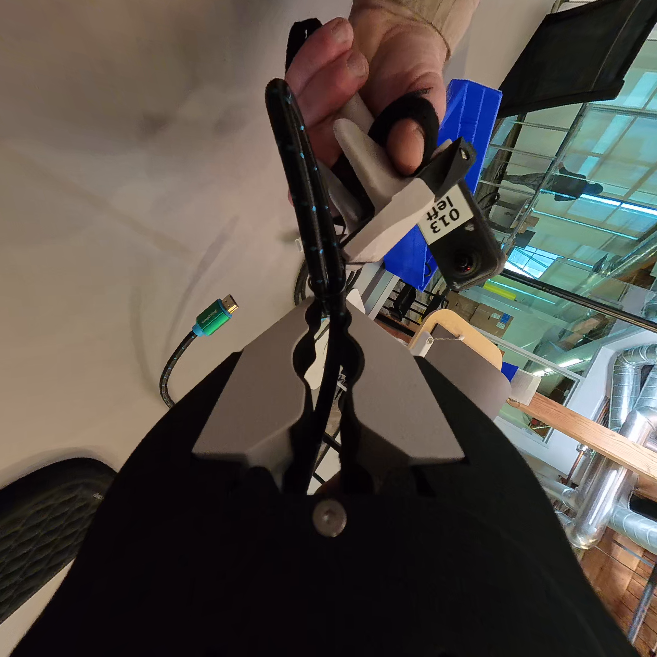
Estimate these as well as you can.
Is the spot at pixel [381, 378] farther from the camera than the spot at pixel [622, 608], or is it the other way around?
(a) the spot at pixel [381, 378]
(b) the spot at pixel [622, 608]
(b) the spot at pixel [622, 608]
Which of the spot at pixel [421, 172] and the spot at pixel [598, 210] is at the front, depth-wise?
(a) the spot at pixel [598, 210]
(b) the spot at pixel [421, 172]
(b) the spot at pixel [421, 172]
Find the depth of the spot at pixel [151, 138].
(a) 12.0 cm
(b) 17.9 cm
(b) 17.9 cm
